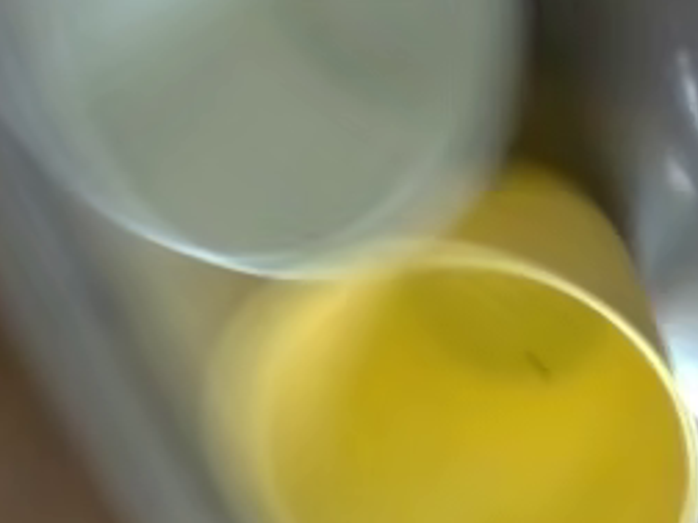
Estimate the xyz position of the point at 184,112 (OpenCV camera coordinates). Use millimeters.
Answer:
(-31, -28, 179)

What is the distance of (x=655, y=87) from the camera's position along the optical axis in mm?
210

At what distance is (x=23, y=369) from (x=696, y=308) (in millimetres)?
204

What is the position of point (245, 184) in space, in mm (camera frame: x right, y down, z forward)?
(-18, -14, 166)

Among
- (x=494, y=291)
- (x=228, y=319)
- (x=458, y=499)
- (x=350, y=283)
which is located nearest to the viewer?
(x=350, y=283)

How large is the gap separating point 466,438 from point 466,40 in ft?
0.314

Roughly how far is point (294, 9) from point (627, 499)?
133mm

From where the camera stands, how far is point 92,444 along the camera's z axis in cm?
29.3

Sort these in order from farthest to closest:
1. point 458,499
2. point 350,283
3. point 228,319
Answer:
point 228,319, point 458,499, point 350,283

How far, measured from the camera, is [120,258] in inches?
10.60

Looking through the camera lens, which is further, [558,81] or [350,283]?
[558,81]

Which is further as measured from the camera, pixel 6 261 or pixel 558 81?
pixel 6 261

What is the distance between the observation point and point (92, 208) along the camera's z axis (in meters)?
0.267

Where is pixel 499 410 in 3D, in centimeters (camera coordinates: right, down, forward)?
(3.4, 3.4, 19.8)

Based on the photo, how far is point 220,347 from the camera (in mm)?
268

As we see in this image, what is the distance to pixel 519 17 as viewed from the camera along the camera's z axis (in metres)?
0.215

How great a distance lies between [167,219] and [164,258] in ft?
0.350

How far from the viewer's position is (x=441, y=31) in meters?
0.220

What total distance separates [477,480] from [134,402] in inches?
5.42

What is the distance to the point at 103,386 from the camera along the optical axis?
285 millimetres

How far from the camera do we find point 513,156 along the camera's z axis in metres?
0.225

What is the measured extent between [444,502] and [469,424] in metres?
0.023

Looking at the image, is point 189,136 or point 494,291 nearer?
point 189,136
